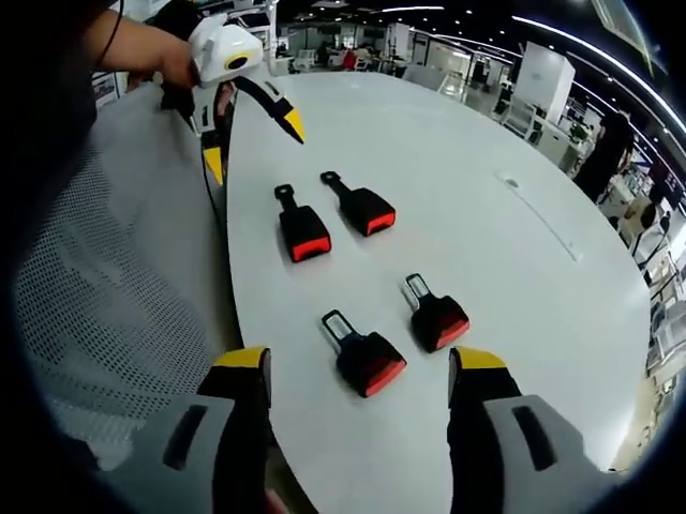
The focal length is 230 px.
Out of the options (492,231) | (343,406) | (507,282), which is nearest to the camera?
(343,406)

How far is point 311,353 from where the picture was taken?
201 mm

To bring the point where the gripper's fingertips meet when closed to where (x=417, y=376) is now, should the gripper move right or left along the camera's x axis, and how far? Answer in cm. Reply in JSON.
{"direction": "right", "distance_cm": 6.2}

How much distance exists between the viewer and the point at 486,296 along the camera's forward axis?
0.844ft

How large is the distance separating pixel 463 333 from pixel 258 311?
0.227 metres

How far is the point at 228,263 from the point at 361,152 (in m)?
0.342

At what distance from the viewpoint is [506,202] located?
1.332 feet

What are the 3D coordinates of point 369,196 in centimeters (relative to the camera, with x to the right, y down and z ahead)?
(2.6, -8.3, 30.7)

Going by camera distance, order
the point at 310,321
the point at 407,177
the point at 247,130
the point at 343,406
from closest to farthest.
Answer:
the point at 343,406, the point at 310,321, the point at 407,177, the point at 247,130

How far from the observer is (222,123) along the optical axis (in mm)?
199

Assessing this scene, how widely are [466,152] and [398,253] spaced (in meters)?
0.454

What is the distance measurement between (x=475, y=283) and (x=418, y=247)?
0.092 m

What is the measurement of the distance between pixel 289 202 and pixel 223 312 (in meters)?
0.180

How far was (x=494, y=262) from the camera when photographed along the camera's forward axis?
29.4 cm

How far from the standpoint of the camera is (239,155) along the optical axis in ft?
1.369

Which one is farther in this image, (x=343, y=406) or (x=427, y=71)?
(x=427, y=71)

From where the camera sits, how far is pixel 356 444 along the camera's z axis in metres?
0.150

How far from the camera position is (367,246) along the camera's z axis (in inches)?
11.36

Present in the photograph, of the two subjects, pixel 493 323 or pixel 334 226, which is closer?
pixel 493 323

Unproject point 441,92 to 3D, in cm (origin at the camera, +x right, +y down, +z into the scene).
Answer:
(55.8, -100.9, 104.6)

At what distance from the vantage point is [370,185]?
37.0 cm

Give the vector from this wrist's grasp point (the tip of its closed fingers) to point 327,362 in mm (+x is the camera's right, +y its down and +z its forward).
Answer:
(-26, 38, 72)

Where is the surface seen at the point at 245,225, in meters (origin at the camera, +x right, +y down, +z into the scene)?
(-0.147, -0.044, 0.294)

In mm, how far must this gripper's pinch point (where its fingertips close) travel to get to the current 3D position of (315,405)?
92

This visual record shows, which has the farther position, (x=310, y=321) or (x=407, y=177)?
(x=407, y=177)

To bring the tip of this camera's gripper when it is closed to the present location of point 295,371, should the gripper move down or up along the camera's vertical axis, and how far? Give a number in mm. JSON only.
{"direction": "down", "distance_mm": 45}

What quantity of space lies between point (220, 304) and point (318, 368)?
5.32 inches
